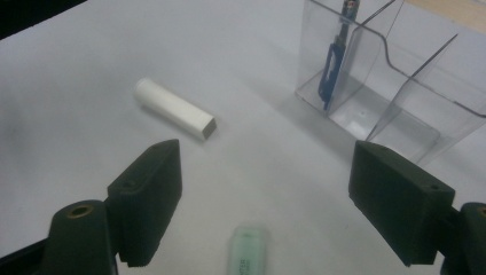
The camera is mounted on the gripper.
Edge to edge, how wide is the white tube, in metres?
Looks like 0.023 m.
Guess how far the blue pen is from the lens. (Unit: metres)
I'd say 0.177 m.
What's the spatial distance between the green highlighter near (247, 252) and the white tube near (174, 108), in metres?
Looks like 0.139 m.
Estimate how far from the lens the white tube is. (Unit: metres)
Looks like 0.231 m.
